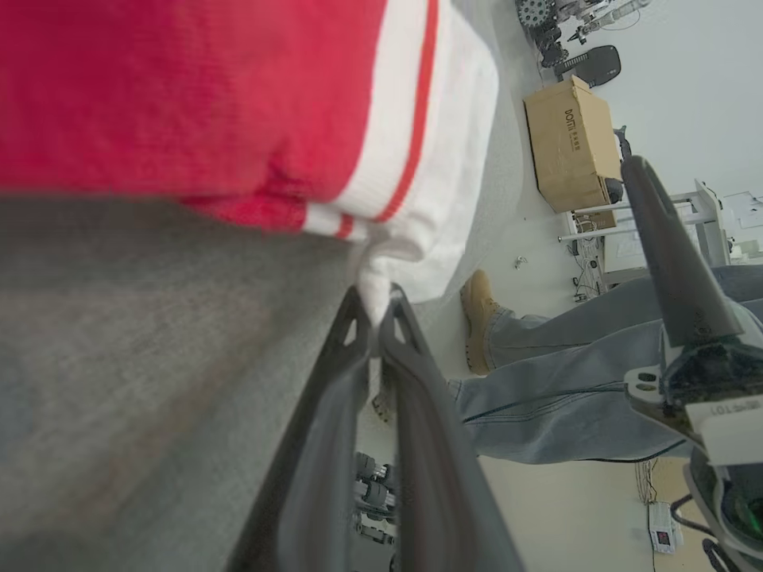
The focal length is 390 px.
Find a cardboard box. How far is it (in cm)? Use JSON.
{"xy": [576, 160], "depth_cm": 191.4}
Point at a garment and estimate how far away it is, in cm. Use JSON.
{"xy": [570, 352], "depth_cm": 62.6}
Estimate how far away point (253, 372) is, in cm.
9.9
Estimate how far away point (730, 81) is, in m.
2.695
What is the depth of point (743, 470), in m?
0.143
